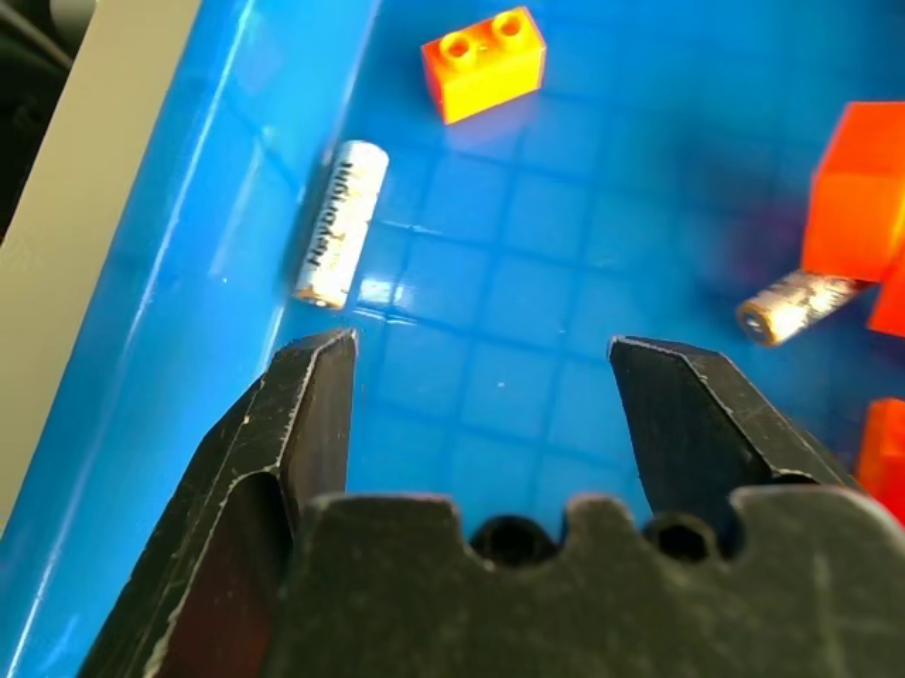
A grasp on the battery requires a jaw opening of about 13 millimetres.
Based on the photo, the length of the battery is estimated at 48 millimetres.
